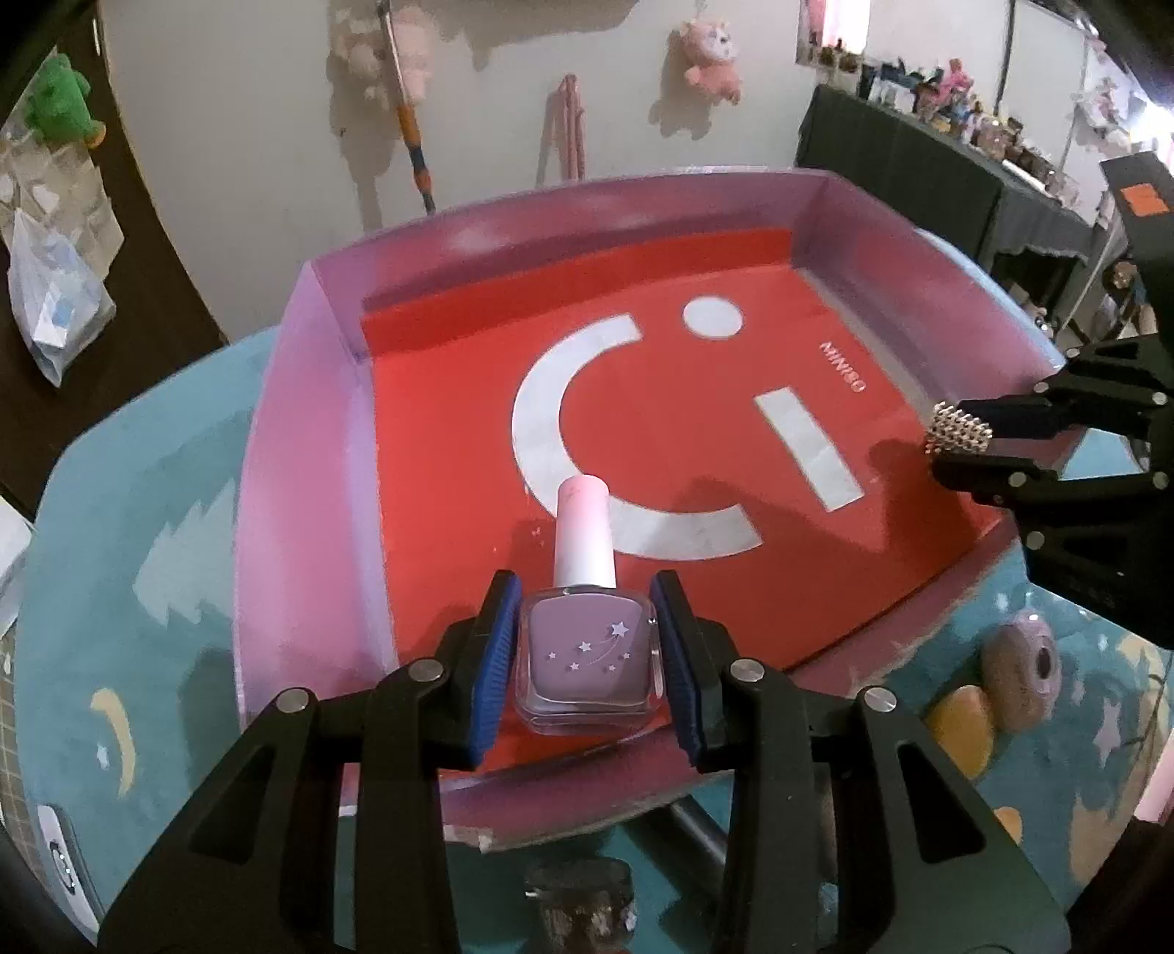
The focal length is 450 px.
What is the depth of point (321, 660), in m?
0.10
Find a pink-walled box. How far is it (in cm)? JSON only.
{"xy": [315, 624], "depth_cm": 11.0}
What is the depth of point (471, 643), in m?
0.08
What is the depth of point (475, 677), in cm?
7.3
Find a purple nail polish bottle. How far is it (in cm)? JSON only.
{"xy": [588, 650], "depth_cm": 9.9}
